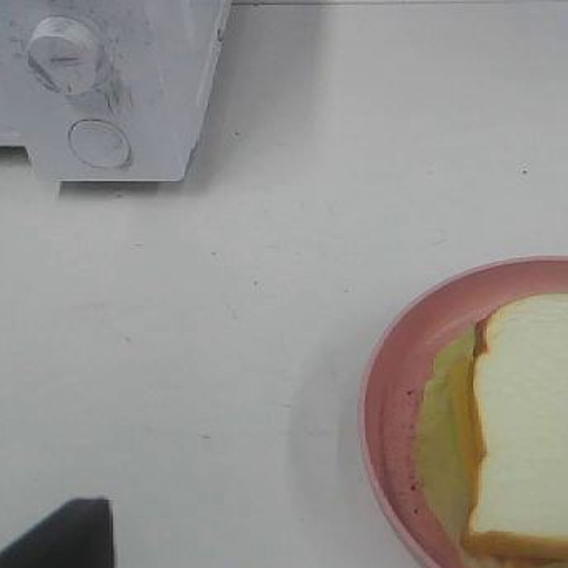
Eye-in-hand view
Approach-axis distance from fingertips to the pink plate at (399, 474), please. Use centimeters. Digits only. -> 24.5
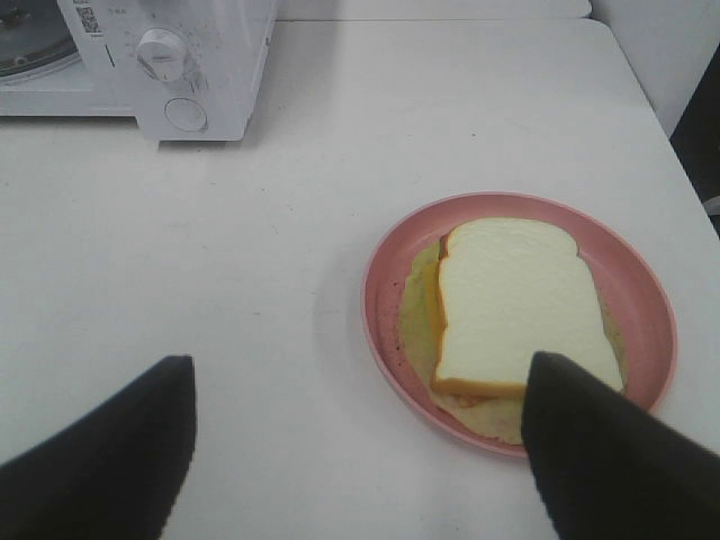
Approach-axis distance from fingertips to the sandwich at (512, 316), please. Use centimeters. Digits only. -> 21.1
